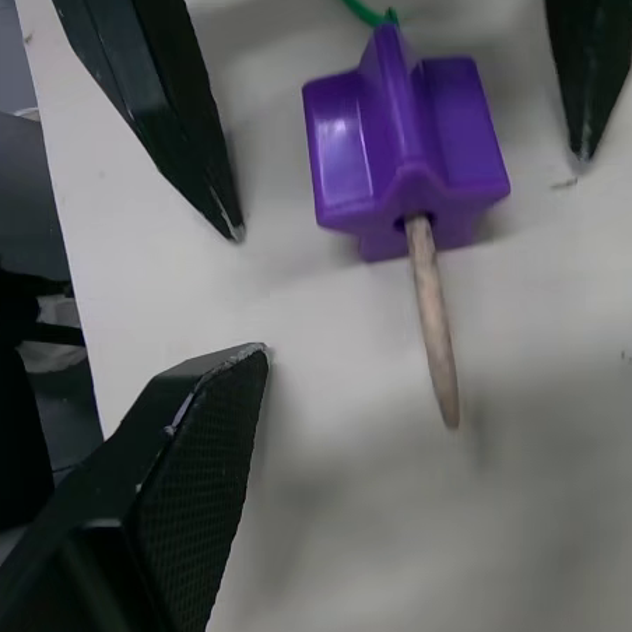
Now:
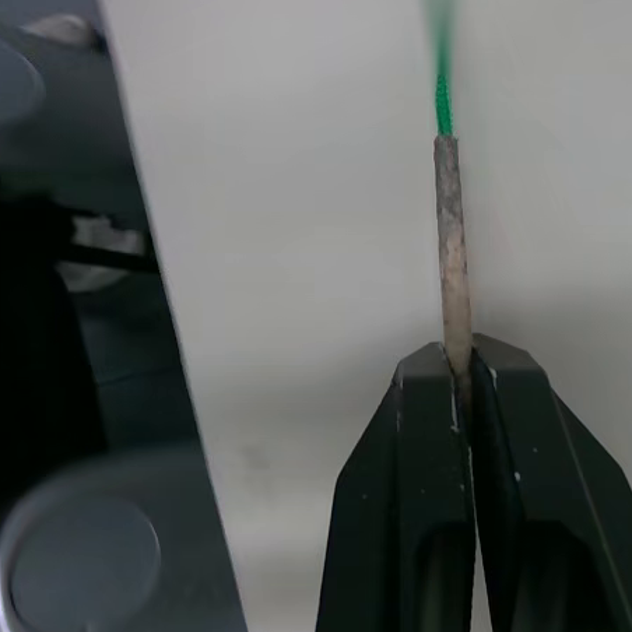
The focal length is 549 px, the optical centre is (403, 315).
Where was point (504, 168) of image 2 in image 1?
hidden
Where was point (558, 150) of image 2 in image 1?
hidden
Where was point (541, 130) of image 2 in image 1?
hidden
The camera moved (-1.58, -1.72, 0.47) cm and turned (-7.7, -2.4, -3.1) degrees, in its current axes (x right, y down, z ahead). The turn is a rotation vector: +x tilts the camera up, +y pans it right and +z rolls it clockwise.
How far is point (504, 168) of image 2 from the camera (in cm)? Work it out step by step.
Same point in image 1: hidden, so can't triangulate
Estimated depth ≈ 10.5 cm
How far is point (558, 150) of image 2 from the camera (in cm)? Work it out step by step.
Same point in image 1: hidden, so can't triangulate
Estimated depth ≈ 10.5 cm
